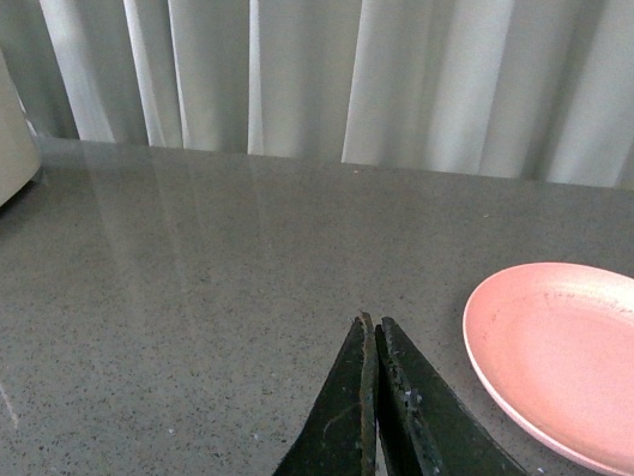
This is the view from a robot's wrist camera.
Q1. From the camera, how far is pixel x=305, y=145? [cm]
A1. Its depth is about 74 cm.

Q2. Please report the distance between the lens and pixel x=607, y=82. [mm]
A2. The camera is 589 mm from pixel x=607, y=82.

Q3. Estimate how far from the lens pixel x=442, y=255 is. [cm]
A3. 53 cm from the camera.

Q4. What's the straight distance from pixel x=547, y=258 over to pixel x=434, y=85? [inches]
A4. I get 11 in.

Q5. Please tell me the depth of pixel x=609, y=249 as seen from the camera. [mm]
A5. Close to 535 mm.

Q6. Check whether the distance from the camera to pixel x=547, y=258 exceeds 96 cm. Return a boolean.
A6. false

